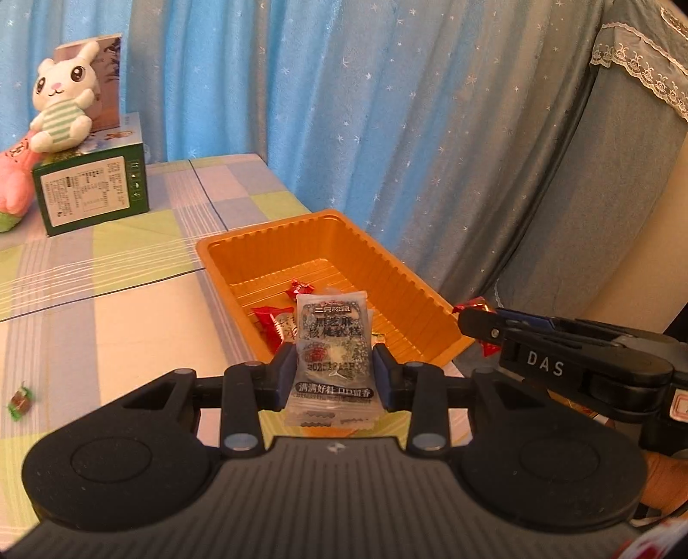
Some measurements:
Depth reading at the green box at pixel x=93, y=189? A rough figure will do. Tell me briefly. 40 centimetres.
the depth at the orange plastic tray at pixel x=224, y=254? A rough figure will do. Answer in a sentence. The depth is 37 centimetres.
Which is the far one, the spot at pixel x=176, y=81 or the spot at pixel x=245, y=5? Tell me briefly. The spot at pixel x=176, y=81, I'd say.
Need to know if the spot at pixel x=477, y=22 is further from the camera than the spot at pixel x=67, y=322. True or false? true
How much more remote from the camera is the spot at pixel x=303, y=374 than the spot at pixel x=562, y=345? A rough figure will do. Answer in a sentence. Depth difference is 4 centimetres.
Range to the spot at pixel x=443, y=110? A rough figure will do. Answer in a sentence. The spot at pixel x=443, y=110 sits about 85 centimetres away.
